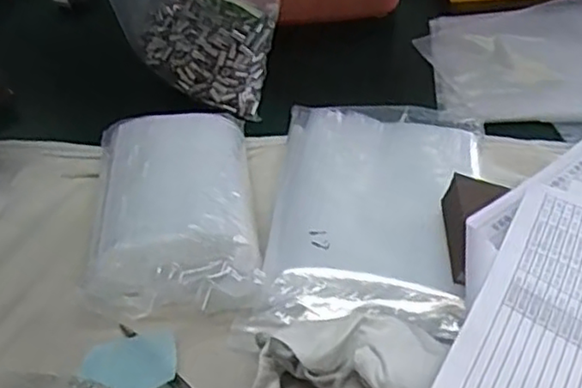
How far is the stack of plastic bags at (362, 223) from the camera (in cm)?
51.8
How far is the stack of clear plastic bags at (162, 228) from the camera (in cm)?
52.5
